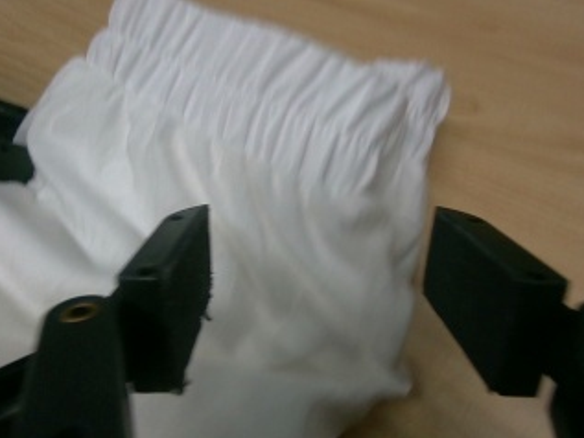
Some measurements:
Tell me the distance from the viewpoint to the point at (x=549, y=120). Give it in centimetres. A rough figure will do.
17cm
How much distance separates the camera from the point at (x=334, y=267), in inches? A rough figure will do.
5in
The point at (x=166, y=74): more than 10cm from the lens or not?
yes
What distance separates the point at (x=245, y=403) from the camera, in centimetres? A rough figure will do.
10cm
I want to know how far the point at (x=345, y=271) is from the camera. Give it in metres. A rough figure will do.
0.12m
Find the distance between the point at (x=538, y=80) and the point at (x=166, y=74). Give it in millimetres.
169mm
